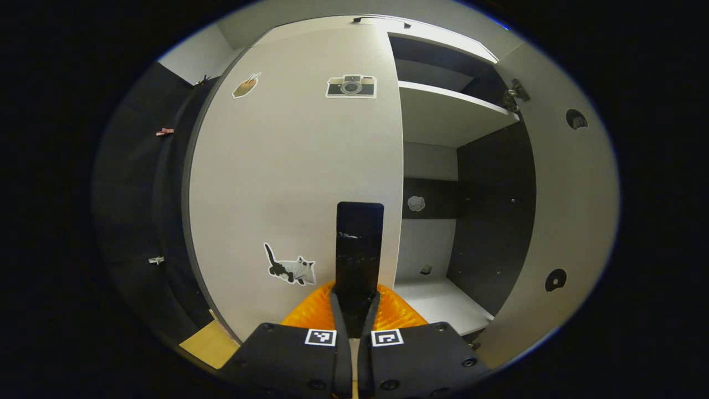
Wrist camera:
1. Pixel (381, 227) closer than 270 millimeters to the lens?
Yes
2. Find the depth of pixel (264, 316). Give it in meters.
0.160 meters
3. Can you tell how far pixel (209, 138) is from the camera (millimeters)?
150 millimeters
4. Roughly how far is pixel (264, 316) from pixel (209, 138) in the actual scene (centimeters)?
26.4 centimeters
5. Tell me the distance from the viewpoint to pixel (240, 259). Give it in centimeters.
15.6 centimeters
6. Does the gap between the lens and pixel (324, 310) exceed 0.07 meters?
Yes
